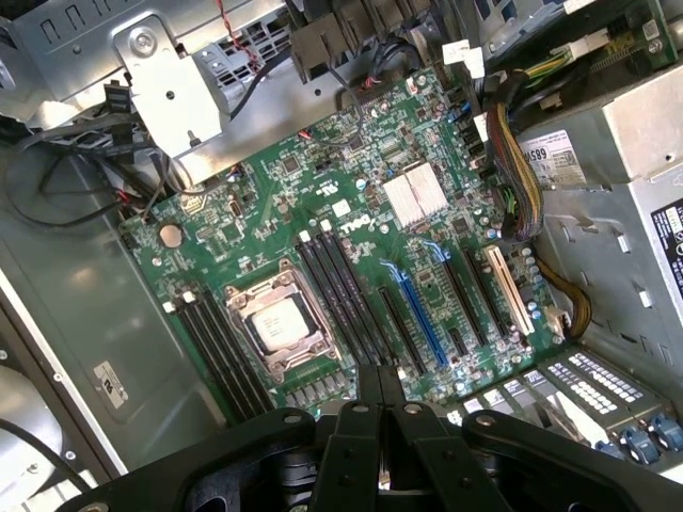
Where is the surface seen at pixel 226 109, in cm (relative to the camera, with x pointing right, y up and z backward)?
(-8.3, 11.0, -30.3)

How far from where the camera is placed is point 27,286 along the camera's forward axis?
0.244 meters

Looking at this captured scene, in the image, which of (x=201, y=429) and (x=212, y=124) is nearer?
(x=212, y=124)

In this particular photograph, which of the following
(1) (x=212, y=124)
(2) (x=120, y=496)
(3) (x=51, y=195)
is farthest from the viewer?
(3) (x=51, y=195)

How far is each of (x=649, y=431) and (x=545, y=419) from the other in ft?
0.273

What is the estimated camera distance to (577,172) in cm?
26.6

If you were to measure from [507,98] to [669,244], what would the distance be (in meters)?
0.138

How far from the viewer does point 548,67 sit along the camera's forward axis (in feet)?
0.939

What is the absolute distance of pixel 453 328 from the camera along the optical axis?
0.383 m

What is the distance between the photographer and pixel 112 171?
37.3cm

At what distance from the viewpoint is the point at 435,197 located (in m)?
0.359

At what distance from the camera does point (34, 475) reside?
39.9 cm

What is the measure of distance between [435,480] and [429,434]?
2.0cm

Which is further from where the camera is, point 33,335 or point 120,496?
point 33,335

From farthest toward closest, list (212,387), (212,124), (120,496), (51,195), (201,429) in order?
(212,387)
(201,429)
(51,195)
(212,124)
(120,496)

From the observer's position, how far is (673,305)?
23.5cm

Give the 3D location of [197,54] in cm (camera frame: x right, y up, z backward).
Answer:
(-9.6, 13.8, -27.9)

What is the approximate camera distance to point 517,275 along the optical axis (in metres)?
0.373

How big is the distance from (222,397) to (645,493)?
0.371 m

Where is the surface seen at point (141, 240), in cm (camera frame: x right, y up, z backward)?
(-17.8, 1.8, -37.2)

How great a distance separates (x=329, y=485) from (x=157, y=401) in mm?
288

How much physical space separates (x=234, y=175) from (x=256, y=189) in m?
0.022

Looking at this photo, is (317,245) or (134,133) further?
(317,245)
